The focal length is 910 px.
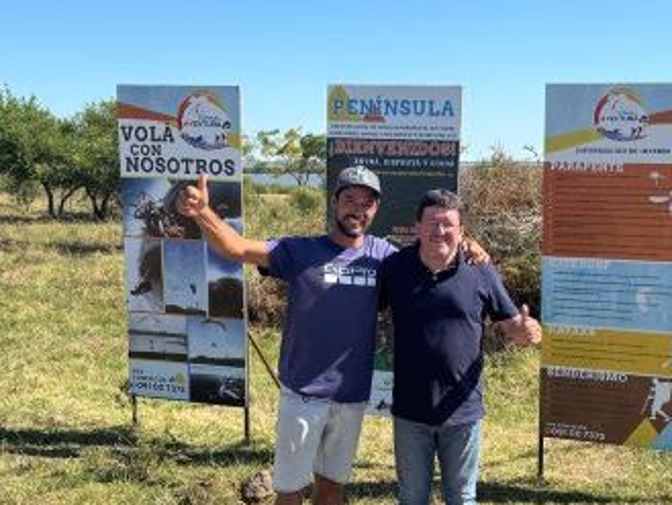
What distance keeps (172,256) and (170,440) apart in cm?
152

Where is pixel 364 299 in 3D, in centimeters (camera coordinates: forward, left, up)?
(421, -13, -22)

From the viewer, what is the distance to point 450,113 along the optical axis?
649 cm

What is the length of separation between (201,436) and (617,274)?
3784mm

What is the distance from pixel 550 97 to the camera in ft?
20.4

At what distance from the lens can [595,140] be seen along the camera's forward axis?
20.1 feet

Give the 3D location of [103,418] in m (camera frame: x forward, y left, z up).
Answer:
(8.52, 2.07, -1.49)

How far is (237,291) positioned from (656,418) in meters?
3.33

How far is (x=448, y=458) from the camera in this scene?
439 centimetres

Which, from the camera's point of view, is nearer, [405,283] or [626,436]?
[405,283]

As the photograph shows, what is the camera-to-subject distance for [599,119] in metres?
6.10

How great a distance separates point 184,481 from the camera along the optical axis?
21.5ft

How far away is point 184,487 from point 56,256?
50.0ft

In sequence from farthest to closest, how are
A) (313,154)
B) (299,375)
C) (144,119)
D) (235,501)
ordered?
(313,154) > (144,119) > (235,501) > (299,375)

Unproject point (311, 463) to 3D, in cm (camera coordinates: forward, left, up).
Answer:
(426, 11, -97)

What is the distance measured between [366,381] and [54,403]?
5.49 m

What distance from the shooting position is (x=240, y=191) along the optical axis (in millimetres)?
7026

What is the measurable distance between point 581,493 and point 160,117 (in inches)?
165

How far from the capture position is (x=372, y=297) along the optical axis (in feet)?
13.9

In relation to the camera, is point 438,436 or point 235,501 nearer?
point 438,436

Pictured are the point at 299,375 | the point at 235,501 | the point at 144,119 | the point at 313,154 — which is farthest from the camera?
the point at 313,154

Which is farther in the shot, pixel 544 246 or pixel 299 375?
pixel 544 246

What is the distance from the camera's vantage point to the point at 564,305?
637 cm
